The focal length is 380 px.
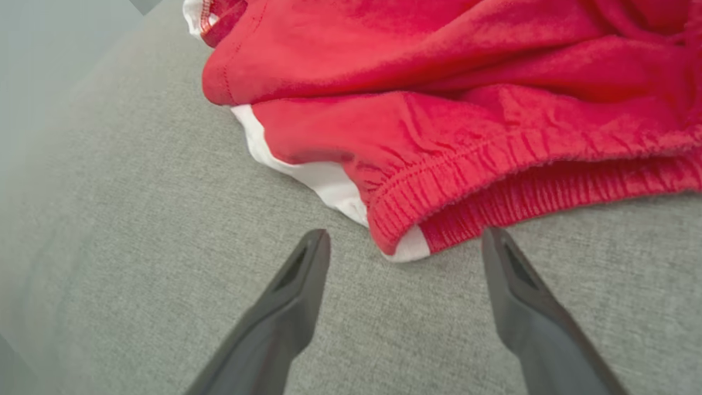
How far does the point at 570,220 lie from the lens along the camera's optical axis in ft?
0.399

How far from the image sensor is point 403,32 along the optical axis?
0.570 feet

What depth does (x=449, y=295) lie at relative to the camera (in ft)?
0.426

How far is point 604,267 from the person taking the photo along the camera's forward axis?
0.360ft

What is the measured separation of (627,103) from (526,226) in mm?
53

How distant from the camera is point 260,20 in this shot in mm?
216

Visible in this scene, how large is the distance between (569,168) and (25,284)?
0.341m

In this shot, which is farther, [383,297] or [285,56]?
[285,56]

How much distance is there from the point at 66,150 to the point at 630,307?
1.349 feet

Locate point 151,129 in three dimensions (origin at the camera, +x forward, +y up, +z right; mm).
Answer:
(289, 49, -142)

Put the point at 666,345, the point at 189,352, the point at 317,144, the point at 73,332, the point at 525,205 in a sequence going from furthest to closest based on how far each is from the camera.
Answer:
1. the point at 73,332
2. the point at 189,352
3. the point at 317,144
4. the point at 525,205
5. the point at 666,345

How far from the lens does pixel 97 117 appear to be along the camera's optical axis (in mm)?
354

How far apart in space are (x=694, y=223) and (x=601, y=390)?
8.2cm

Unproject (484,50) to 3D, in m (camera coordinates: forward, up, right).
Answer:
(0.137, 0.054, 0.049)

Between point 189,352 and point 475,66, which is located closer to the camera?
point 475,66

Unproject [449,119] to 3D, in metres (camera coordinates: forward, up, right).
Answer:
(0.135, 0.028, 0.036)

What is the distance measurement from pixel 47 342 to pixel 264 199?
0.549ft

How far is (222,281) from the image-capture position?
18.5 cm

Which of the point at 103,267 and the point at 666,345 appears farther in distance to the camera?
the point at 103,267

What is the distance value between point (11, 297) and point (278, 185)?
0.231 meters

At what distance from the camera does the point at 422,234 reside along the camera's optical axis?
5.31 inches

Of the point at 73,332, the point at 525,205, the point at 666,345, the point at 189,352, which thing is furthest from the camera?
the point at 73,332

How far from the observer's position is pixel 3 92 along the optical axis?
29.66 inches
